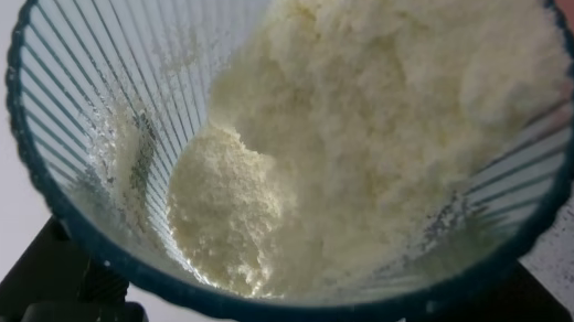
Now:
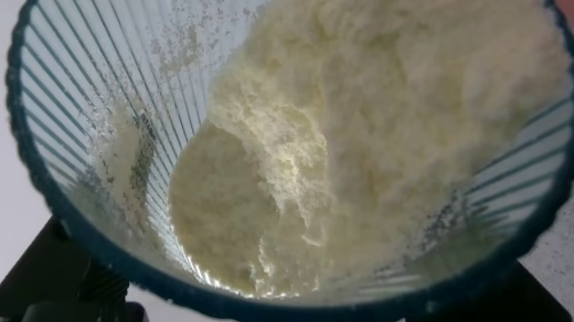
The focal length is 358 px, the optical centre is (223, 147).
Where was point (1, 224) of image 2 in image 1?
out of view
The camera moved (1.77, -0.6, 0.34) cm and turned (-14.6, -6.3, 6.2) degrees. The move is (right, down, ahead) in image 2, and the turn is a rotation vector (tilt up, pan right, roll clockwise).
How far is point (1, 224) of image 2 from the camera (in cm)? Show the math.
Match in image 1: out of view, so can't triangulate
Depth by eye ≈ 39.3 cm
